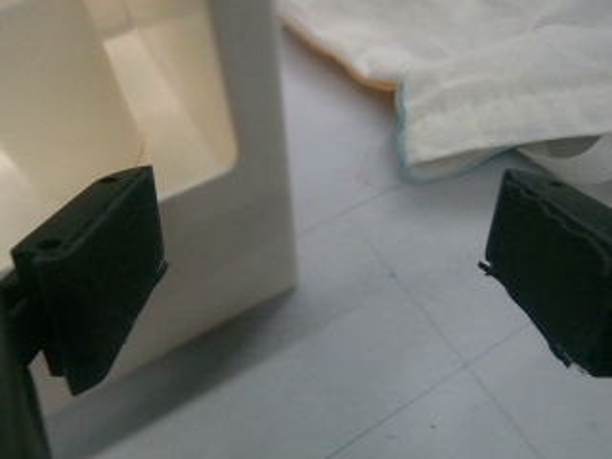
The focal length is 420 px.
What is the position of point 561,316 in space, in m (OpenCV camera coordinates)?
(0.049, 0.017, 0.080)

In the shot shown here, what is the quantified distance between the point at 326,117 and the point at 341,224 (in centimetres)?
8.2

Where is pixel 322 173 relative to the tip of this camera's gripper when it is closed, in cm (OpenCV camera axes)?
(0.6, -2.7, 12.6)

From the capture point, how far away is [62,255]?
0.067 metres

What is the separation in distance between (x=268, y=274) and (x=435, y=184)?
0.105m

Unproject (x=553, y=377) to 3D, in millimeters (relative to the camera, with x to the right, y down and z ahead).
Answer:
(99, 59, 167)

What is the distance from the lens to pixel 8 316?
0.063 m

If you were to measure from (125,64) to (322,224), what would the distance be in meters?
0.195

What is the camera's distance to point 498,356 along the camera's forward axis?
173 mm

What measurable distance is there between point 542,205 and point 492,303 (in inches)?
4.55

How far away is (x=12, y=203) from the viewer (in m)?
0.226

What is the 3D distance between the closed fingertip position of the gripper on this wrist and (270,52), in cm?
4.5

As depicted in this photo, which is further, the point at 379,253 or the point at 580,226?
the point at 379,253

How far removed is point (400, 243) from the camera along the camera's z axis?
206 mm

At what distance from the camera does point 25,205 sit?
22.5 cm

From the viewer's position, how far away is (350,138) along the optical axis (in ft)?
0.814

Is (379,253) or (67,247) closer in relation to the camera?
(67,247)

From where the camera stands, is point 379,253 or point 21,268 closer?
point 21,268

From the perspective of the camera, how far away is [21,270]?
6.8 cm

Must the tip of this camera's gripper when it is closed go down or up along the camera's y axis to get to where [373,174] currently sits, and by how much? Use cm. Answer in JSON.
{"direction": "up", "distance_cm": 2.6}

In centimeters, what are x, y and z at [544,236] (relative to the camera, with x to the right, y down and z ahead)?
(4.7, 0.1, 8.3)

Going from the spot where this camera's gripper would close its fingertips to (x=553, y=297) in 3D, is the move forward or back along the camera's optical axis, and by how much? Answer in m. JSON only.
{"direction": "back", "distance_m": 0.026}

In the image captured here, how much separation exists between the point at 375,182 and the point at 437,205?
0.113ft

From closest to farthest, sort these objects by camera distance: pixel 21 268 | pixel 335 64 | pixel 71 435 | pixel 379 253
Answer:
pixel 21 268 < pixel 71 435 < pixel 379 253 < pixel 335 64

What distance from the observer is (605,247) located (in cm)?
7.0

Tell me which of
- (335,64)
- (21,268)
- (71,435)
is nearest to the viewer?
(21,268)
